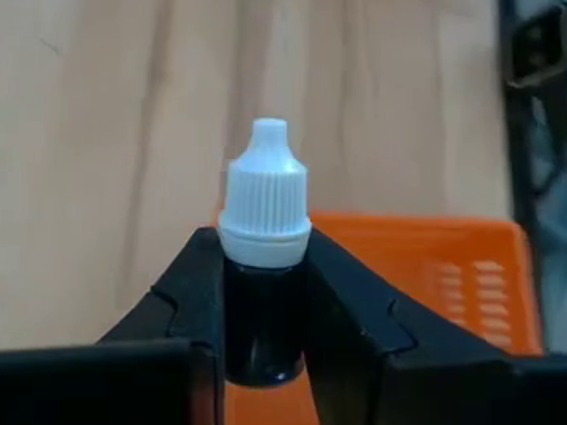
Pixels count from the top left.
[INFO] the small bottle located at (263, 225) aperture needed: 0.014 meters
[INFO] the small bottle located at (263, 225) maximum length: 0.047 meters
[INFO] estimated depth of the small bottle located at (263, 225): 0.088 meters
